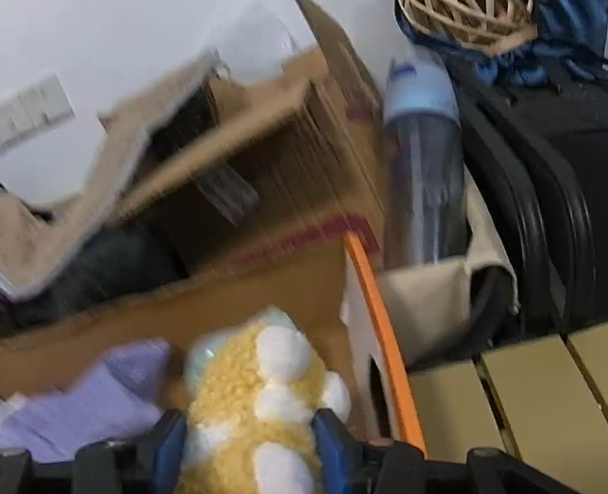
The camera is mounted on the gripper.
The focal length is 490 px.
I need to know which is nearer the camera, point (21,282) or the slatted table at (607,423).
The slatted table at (607,423) is nearer.
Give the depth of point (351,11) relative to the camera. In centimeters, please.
Looks like 69.6cm.
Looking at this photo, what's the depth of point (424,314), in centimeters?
31.6cm from the camera.
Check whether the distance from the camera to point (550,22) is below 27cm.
No.
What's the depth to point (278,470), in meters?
Around 0.118m.
